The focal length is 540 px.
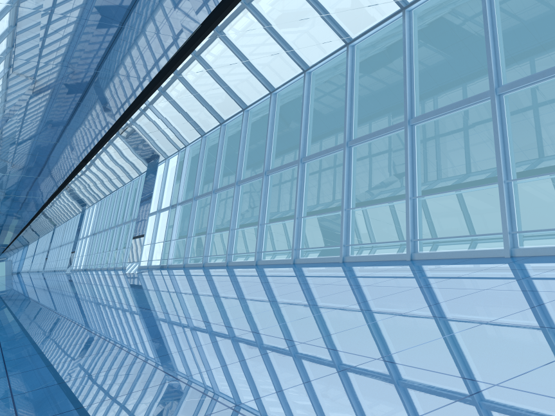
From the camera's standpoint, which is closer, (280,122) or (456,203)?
(280,122)

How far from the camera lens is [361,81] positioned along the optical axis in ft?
151

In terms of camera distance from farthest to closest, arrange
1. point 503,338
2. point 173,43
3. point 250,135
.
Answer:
point 250,135 > point 173,43 > point 503,338

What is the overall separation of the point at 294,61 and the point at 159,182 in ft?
39.8

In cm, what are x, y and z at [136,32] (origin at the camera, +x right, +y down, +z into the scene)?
(-196, -234, 716)

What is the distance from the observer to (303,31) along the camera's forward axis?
9190mm

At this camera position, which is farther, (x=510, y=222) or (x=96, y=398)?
(x=510, y=222)

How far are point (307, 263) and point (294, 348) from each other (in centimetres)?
778

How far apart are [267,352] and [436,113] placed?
598 cm

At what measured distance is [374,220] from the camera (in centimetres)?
4302

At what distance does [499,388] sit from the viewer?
3.00m

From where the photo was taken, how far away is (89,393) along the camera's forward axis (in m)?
4.33

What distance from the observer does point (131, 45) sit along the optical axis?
7647 millimetres

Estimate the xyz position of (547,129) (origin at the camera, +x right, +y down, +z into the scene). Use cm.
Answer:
(2566, -734, 5269)

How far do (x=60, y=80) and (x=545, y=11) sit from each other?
186 ft

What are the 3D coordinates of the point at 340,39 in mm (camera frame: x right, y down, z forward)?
(1353, -3445, 11078)

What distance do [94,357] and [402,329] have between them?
2913mm

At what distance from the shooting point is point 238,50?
29.3 feet

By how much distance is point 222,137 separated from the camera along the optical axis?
1909 centimetres

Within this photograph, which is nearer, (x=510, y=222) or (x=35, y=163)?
(x=510, y=222)

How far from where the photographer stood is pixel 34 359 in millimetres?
6237

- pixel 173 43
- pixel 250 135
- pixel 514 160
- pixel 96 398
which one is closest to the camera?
pixel 96 398

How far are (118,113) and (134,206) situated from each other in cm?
1884
